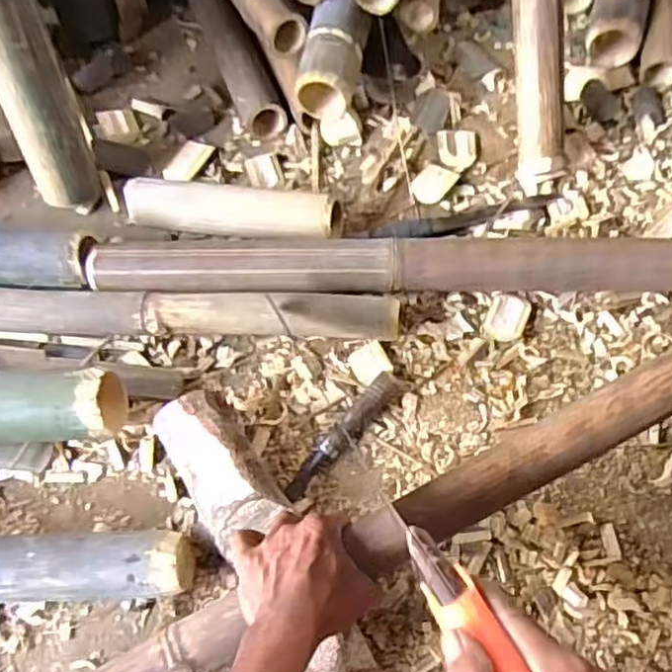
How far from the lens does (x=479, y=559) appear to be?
59.3 cm

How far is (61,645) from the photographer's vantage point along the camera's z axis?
2.001 feet

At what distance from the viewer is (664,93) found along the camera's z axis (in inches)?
34.17

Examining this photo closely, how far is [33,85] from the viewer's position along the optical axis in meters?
0.80

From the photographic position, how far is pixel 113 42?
104.6cm

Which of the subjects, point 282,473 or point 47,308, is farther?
point 47,308

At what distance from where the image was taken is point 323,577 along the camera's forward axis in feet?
1.54

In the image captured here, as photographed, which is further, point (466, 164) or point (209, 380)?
point (466, 164)

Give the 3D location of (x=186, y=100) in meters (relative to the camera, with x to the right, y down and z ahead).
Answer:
(-0.185, -0.285, 0.979)

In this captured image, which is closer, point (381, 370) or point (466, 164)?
point (381, 370)

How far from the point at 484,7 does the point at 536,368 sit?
0.54 metres

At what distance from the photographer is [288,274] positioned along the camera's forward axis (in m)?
0.75

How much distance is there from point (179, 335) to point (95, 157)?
26.0cm

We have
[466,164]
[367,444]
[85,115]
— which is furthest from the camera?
[85,115]

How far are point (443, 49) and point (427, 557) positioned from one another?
765mm

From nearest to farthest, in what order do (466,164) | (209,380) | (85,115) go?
(209,380), (466,164), (85,115)

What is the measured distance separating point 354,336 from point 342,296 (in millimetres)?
44

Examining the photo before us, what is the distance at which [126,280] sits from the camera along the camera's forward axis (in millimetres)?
778

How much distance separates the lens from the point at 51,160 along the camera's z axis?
84.8 cm

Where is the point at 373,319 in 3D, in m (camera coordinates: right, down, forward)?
(0.045, -0.008, 0.724)

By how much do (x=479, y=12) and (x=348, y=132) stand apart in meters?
0.26

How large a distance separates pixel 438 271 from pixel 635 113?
1.168 ft

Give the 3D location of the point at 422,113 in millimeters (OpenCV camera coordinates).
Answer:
(115, -256, 883)
